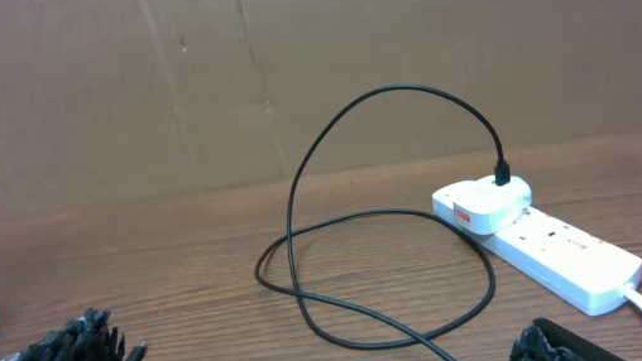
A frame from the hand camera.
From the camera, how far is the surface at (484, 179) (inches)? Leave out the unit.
15.9

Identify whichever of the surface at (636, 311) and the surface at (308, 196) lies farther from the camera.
surface at (308, 196)

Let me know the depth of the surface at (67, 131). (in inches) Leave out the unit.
26.5

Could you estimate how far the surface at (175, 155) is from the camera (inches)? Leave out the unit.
26.3

